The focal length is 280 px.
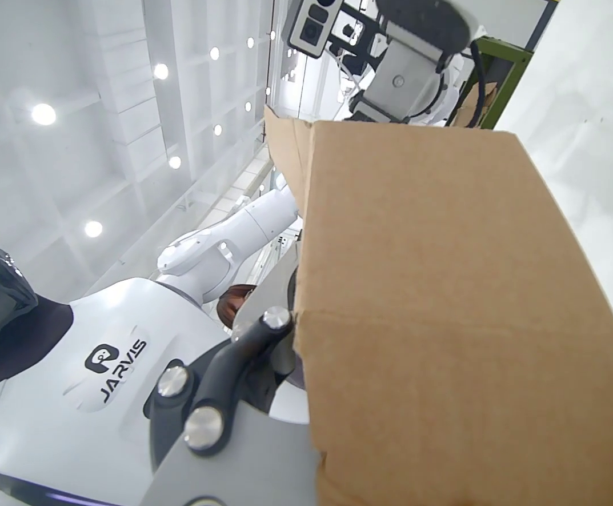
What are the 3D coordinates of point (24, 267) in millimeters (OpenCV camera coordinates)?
(-3705, 204, 3466)

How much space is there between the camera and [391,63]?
18.3 cm

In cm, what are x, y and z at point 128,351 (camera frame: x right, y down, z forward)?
(-20.8, 11.4, 32.2)

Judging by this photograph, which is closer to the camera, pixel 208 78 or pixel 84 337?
pixel 84 337

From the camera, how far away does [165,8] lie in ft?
12.119

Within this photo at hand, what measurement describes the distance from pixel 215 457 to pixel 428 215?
73 mm

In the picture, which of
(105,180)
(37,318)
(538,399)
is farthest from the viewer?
(105,180)

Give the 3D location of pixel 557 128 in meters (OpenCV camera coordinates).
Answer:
(0.306, -0.150, 0.288)

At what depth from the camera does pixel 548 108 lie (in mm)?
306

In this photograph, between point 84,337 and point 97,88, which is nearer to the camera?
point 84,337

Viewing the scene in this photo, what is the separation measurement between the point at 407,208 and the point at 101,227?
5.277 m

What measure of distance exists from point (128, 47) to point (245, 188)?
3045 millimetres

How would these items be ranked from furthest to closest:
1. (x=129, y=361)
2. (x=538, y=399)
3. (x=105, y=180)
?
1. (x=105, y=180)
2. (x=129, y=361)
3. (x=538, y=399)

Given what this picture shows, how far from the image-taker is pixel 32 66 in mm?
2859

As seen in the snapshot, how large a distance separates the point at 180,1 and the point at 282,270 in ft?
18.686

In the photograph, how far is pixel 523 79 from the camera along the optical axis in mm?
363

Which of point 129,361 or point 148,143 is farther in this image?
point 148,143

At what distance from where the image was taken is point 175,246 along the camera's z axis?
20.75 inches

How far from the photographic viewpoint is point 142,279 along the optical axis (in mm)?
440

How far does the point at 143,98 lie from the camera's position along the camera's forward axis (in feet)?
13.531

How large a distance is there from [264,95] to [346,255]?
770.8 centimetres

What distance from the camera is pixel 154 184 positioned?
4769 millimetres

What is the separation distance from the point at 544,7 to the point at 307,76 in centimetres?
588.1
